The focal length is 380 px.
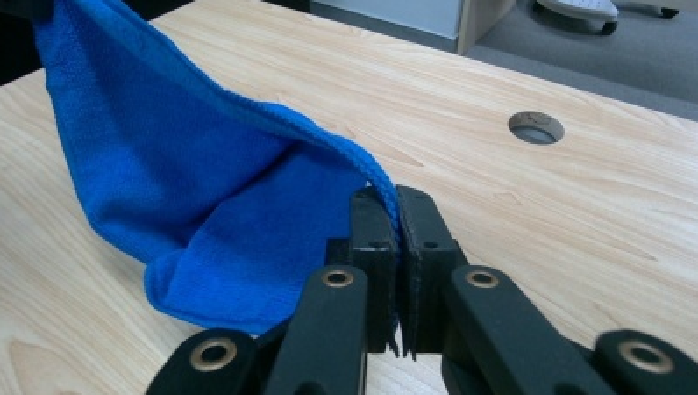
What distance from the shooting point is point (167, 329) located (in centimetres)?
24.6

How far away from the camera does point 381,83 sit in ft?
1.365

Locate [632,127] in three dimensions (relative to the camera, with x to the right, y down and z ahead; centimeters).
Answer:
(26.3, -6.5, 34.5)

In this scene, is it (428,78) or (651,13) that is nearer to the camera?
(428,78)

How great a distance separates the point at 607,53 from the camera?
1503 mm

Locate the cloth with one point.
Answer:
(195, 176)

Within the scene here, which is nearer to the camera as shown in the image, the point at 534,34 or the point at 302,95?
the point at 302,95

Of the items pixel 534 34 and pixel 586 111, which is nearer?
pixel 586 111

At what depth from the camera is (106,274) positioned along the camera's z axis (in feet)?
0.906

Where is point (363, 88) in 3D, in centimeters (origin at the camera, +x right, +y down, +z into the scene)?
(1.6, -11.8, 41.1)

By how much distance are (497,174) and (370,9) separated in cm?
155.6

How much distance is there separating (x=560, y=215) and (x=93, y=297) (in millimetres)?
341

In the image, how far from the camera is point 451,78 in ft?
1.360

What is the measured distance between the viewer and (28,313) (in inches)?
10.21

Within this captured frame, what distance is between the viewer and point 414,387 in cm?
21.4

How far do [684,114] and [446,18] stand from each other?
884mm

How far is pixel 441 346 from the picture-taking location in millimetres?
78

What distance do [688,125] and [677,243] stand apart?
0.150 metres
